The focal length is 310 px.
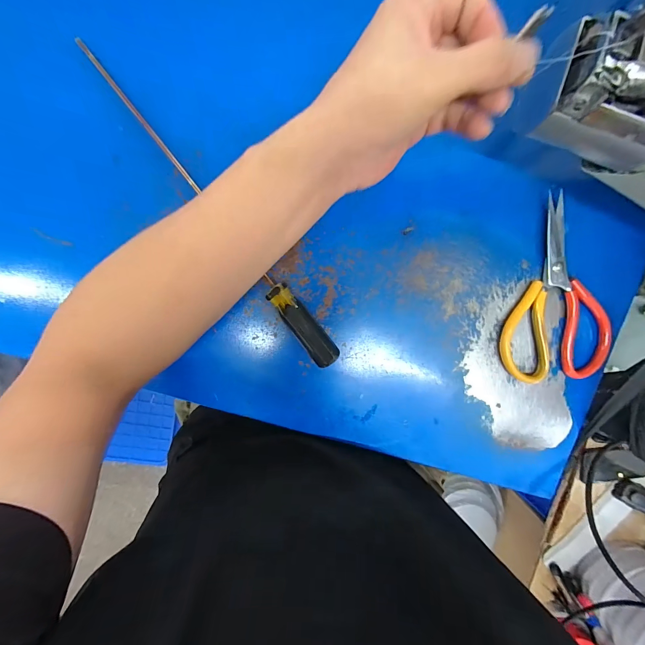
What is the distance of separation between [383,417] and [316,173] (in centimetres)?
25.7

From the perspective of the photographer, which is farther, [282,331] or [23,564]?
[282,331]

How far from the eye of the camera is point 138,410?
744 mm

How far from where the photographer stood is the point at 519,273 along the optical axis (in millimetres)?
333

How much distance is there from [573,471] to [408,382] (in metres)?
0.624

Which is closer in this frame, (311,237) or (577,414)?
(311,237)

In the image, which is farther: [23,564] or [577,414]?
[577,414]

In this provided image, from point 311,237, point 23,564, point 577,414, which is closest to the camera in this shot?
point 23,564

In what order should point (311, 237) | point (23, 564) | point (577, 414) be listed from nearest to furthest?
point (23, 564) < point (311, 237) < point (577, 414)

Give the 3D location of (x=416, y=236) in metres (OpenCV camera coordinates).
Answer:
(0.097, -0.088, 0.323)

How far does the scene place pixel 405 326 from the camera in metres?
0.334

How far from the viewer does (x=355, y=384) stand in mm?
337

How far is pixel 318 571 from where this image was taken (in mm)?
204

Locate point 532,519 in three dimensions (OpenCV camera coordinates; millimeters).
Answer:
(569, 533, 848)

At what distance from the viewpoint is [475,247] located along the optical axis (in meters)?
0.331

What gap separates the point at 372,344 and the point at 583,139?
22.8 cm

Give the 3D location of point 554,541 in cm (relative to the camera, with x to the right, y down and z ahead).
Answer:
(52.8, 49.8, 71.1)

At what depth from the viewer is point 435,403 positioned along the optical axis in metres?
0.345

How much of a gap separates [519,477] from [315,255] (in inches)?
13.29

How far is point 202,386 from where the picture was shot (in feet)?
1.099

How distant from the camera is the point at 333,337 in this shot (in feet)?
1.080

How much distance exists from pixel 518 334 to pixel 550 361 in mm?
46

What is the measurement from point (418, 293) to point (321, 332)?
0.113m
